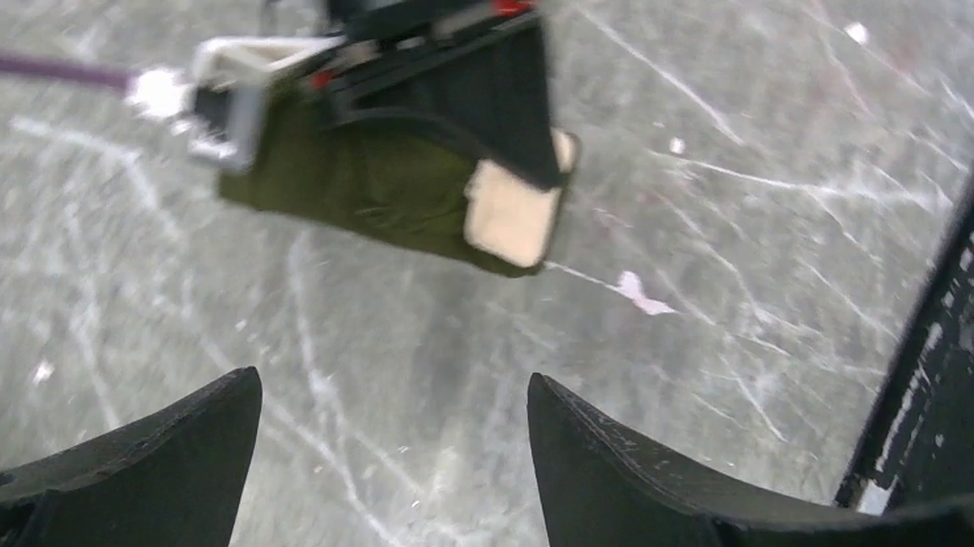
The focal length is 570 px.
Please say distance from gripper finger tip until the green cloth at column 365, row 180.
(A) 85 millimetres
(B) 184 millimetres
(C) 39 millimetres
(B)
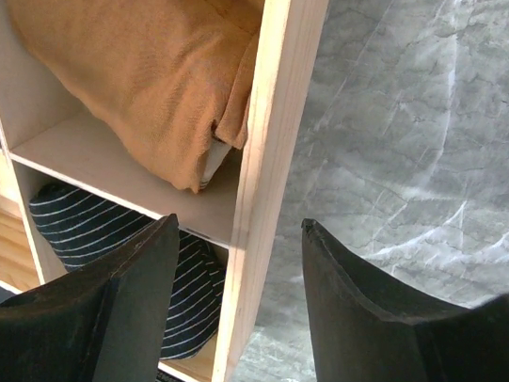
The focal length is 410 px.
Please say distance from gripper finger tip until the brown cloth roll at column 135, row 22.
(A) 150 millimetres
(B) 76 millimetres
(B)
